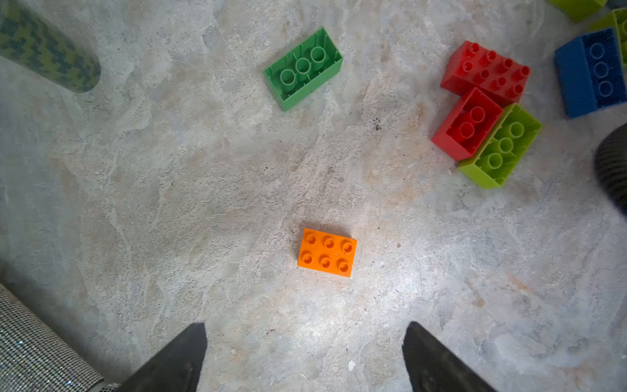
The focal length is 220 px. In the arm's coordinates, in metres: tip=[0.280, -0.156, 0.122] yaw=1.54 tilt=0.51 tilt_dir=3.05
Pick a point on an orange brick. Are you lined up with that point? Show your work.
Orange brick: at (327, 251)
Going straight down, the gripper lands at: (301, 267)
Error right in the picture ≈ 0.022 m
Error up in the picture ≈ 0.017 m
Picture right, in the arm's axes = (cos(yaw), sin(yaw)) = (cos(1.54), sin(1.54)) = (0.031, 1.000)
Picture up, in the arm's axes = (-sin(yaw), cos(yaw)) = (-1.000, 0.031)
Move = error right × picture right + error up × picture up = 0.022 × (0.031, 1.000) + 0.017 × (-1.000, 0.031) = (-0.016, 0.023) m
Target = tip + move = (0.280, -0.156) + (-0.016, 0.023) = (0.264, -0.133) m
Length of the move = √((-0.016)² + 0.023²) = 0.028 m
Lined up (within 0.02 m)? 0.028 ≥ 0.02, so no
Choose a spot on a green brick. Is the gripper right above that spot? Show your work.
Green brick: at (301, 71)
Going straight down, the gripper lands at: (301, 267)
Error right in the picture ≈ 0.002 m
Error up in the picture ≈ 0.165 m
Picture right, in the arm's axes = (cos(yaw), sin(yaw)) = (cos(1.54), sin(1.54)) = (0.031, 1.000)
Picture up, in the arm's axes = (-sin(yaw), cos(yaw)) = (-1.000, 0.031)
Move = error right × picture right + error up × picture up = 0.002 × (0.031, 1.000) + 0.165 × (-1.000, 0.031) = (-0.165, 0.007) m
Target = tip + move = (0.280, -0.156) + (-0.165, 0.007) = (0.115, -0.149) m
Length of the move = √((-0.165)² + 0.007²) = 0.165 m
Lined up (within 0.02 m)? 0.165 ≥ 0.02, so no
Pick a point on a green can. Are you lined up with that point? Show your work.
Green can: at (53, 66)
Going straight down, the gripper lands at: (301, 267)
Error right in the picture ≈ -0.193 m
Error up in the picture ≈ 0.157 m
Picture right, in the arm's axes = (cos(yaw), sin(yaw)) = (cos(1.54), sin(1.54)) = (0.031, 1.000)
Picture up, in the arm's axes = (-sin(yaw), cos(yaw)) = (-1.000, 0.031)
Move = error right × picture right + error up × picture up = -0.193 × (0.031, 1.000) + 0.157 × (-1.000, 0.031) = (-0.163, -0.188) m
Target = tip + move = (0.280, -0.156) + (-0.163, -0.188) = (0.117, -0.344) m
Length of the move = √((-0.163)² + (-0.188)²) = 0.249 m
Lined up (within 0.02 m)? 0.249 ≥ 0.02, so no
